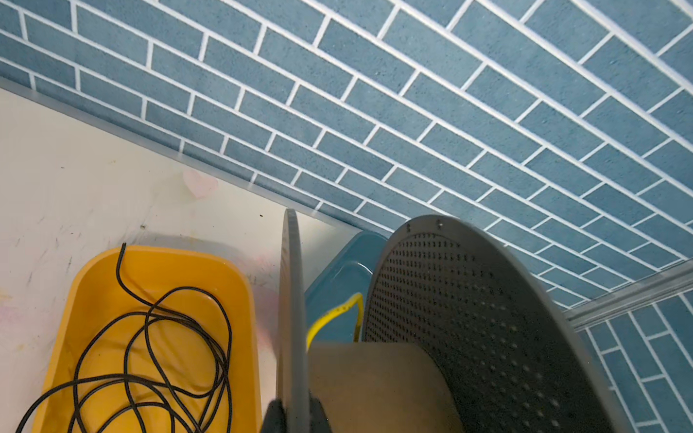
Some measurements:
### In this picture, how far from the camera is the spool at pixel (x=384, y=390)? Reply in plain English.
The z-distance from the camera to the spool at pixel (x=384, y=390) is 0.120 meters.

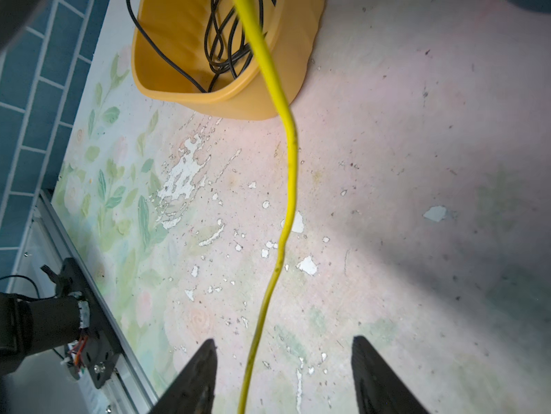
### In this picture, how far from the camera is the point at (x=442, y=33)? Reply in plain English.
The z-distance from the camera to the point at (x=442, y=33) is 0.152 meters.

